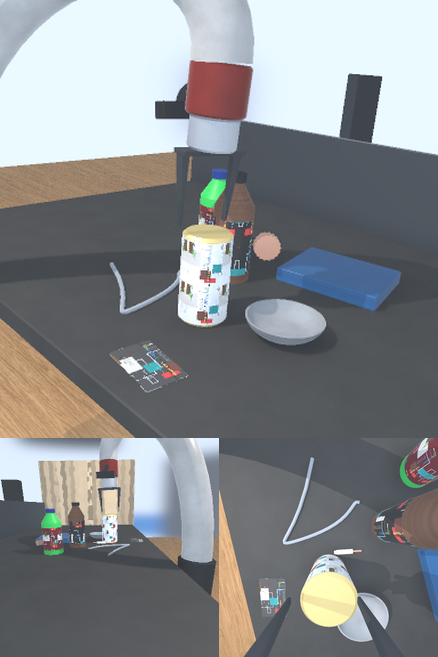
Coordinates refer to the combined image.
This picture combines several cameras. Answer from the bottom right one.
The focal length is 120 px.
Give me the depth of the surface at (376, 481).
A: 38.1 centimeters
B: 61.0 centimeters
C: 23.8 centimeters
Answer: C: 23.8 centimeters
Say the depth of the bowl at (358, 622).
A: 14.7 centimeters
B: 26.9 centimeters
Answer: B: 26.9 centimeters
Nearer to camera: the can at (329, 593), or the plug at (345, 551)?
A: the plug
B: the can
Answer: B: the can
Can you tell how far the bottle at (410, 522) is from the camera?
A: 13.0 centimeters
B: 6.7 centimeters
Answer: A: 13.0 centimeters
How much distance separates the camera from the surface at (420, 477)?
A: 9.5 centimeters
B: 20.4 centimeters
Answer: B: 20.4 centimeters
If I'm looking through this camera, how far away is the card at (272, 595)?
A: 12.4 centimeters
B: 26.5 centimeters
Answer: B: 26.5 centimeters
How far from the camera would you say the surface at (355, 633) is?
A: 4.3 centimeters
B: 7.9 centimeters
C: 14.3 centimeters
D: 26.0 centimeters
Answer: D: 26.0 centimeters
